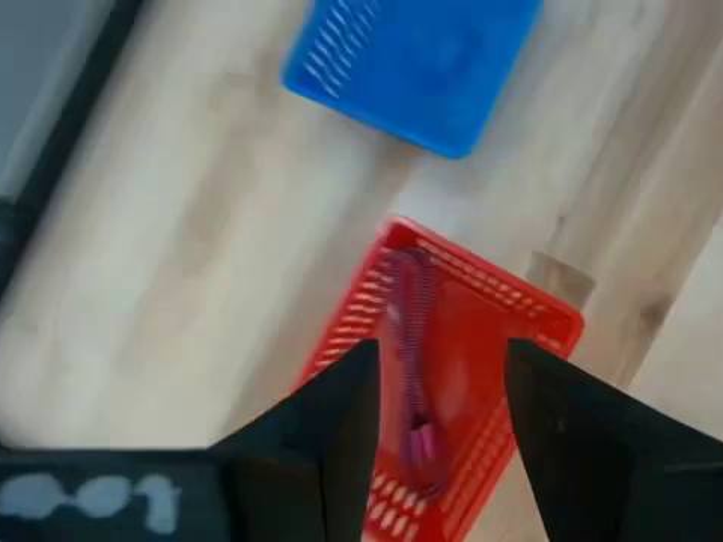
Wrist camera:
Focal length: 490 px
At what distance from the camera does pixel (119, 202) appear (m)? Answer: Roughly 0.361 m.
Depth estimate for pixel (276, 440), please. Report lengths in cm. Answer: Close to 6.3 cm.
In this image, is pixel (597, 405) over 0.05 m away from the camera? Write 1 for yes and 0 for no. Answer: 1
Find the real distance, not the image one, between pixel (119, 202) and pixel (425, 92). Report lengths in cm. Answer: roughly 22.8 cm
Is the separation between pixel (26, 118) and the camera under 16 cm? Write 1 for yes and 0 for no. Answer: 0
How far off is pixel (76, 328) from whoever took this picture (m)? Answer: 0.363 m or so.
